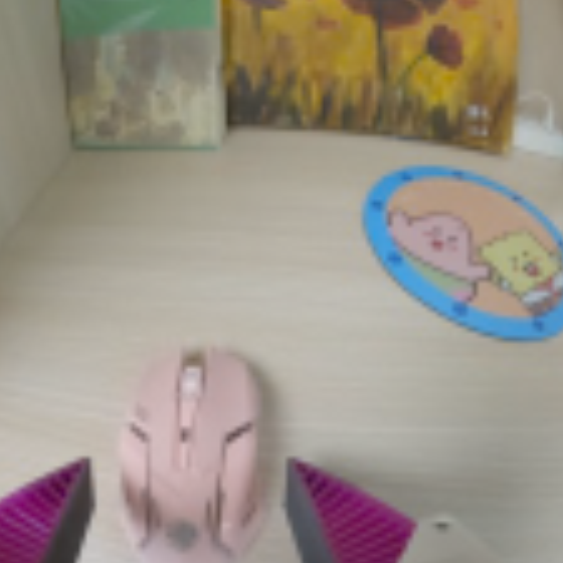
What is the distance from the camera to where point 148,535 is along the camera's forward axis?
0.155 metres

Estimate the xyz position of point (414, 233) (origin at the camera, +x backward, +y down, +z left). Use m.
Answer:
(-0.348, -0.039, -0.111)

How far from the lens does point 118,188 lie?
0.384m

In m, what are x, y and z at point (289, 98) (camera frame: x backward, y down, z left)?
(-0.445, -0.195, -0.015)

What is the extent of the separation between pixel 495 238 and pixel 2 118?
43.9 cm

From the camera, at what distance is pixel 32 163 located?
36.3 cm

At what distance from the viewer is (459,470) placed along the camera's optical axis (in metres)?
0.212

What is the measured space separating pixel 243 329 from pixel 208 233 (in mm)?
100

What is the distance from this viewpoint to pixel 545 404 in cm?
24.1

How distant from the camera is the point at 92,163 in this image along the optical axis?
1.378ft

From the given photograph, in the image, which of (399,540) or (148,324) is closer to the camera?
(399,540)

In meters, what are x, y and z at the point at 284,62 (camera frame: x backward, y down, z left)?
(-0.424, -0.228, -0.013)

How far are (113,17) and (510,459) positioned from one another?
0.494 m

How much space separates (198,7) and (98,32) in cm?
10.8

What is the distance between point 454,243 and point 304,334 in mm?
160

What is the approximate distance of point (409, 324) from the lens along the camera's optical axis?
11.16 inches

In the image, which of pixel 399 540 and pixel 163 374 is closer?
pixel 399 540

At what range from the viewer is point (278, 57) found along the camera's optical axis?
422 mm

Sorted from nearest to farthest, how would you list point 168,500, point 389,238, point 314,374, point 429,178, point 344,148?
point 168,500
point 314,374
point 389,238
point 429,178
point 344,148

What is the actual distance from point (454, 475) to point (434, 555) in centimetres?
14.1

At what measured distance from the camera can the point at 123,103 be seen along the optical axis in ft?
1.344

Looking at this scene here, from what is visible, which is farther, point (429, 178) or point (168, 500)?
point (429, 178)

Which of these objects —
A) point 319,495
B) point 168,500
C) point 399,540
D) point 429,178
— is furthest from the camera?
point 429,178
